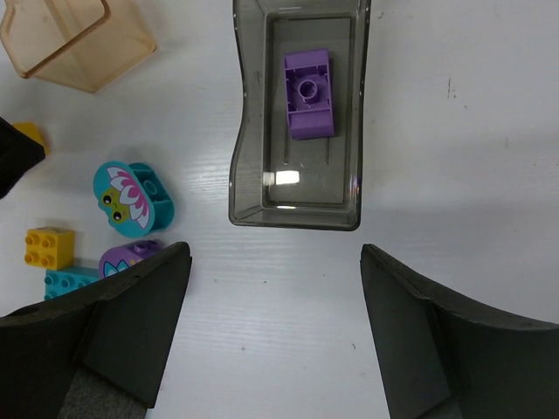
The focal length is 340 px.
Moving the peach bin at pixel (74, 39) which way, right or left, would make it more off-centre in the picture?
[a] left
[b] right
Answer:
[a]
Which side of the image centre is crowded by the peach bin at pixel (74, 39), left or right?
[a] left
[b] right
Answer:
[a]
